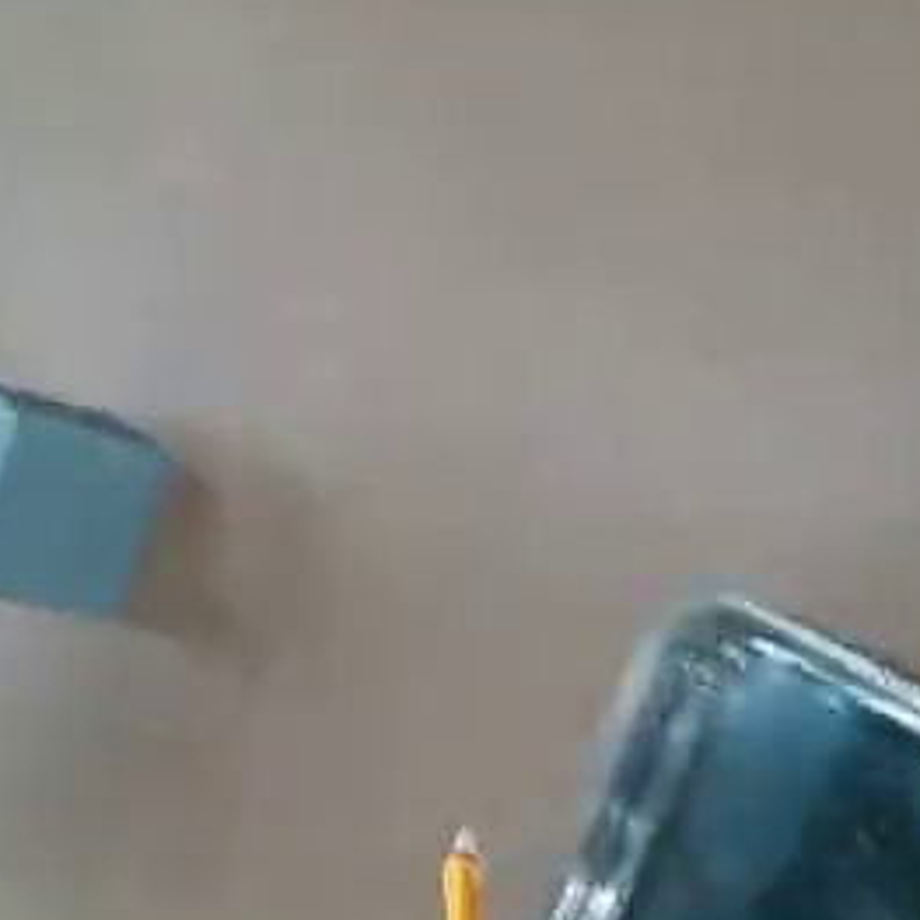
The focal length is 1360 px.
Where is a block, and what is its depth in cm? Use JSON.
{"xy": [43, 498], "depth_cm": 62.3}
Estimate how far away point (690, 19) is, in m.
0.443
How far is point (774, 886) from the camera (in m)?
0.365
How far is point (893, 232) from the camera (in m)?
0.372
